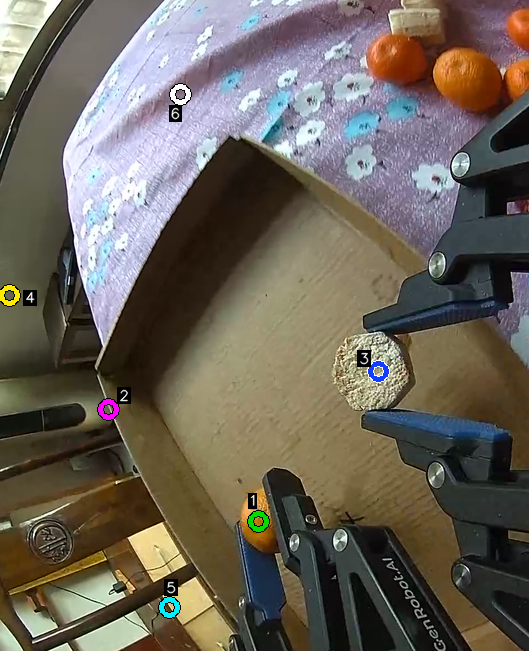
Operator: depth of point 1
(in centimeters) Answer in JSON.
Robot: {"value_cm": 13.5}
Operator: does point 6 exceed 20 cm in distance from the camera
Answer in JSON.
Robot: {"value": true}
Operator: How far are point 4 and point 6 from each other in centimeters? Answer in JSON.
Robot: {"value_cm": 146.4}
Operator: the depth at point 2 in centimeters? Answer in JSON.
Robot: {"value_cm": 171.6}
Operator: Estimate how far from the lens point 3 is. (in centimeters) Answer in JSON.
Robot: {"value_cm": 11.2}
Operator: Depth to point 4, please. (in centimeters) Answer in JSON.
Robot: {"value_cm": 123.9}
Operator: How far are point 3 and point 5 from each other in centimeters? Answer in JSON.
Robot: {"value_cm": 164.4}
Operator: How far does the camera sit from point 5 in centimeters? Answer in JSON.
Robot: {"value_cm": 108.5}
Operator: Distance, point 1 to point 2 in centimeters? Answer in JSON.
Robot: {"value_cm": 184.6}
